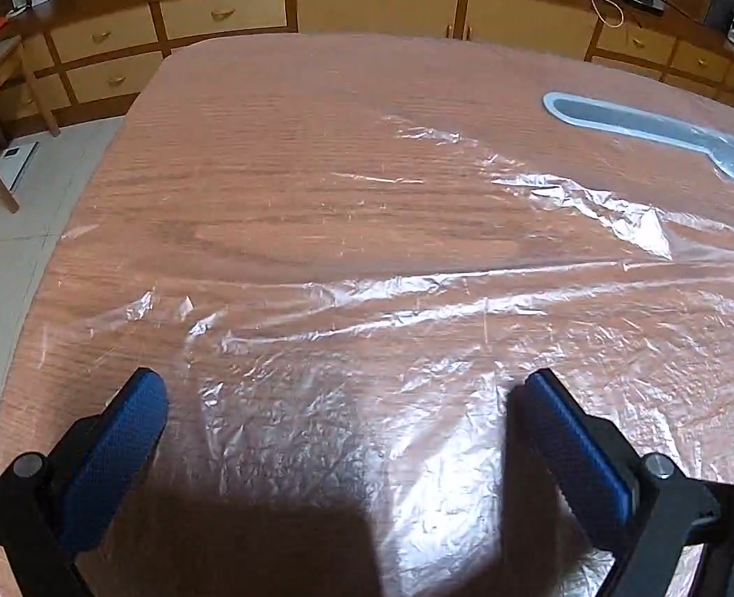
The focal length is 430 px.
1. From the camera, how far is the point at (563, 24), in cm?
approx. 124.1 centimeters
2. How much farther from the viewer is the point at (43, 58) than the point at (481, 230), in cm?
approx. 96.0 centimeters
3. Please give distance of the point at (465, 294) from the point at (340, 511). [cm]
approx. 7.5 centimeters
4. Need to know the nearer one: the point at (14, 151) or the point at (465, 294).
the point at (465, 294)
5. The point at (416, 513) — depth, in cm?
approx. 10.0 centimeters
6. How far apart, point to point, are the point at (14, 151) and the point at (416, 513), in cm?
approx. 207.4 centimeters
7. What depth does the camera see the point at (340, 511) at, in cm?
approx. 10.0 centimeters
